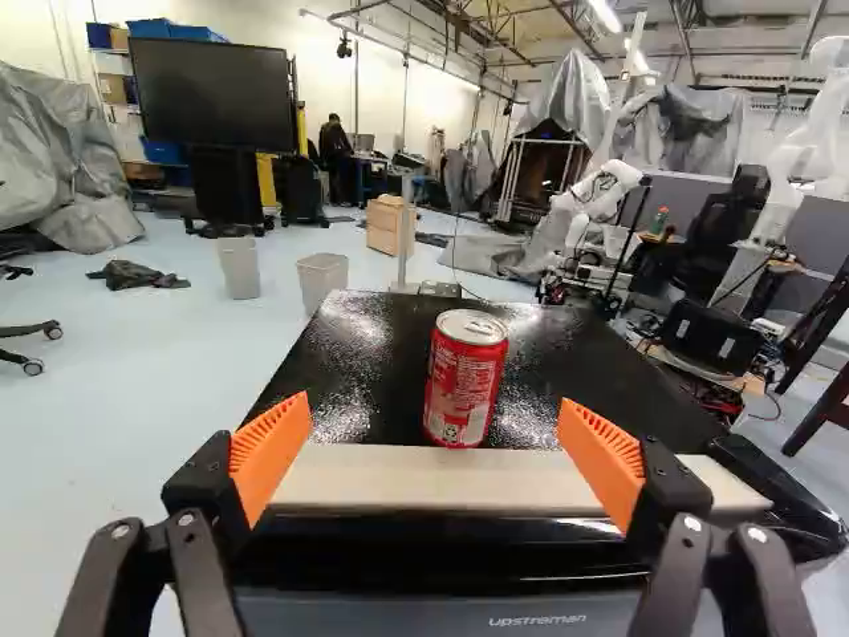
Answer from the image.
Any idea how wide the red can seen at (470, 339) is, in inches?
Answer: 2.1 inches
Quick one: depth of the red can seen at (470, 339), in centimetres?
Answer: 21.9 centimetres
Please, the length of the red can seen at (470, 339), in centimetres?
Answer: 10.9 centimetres
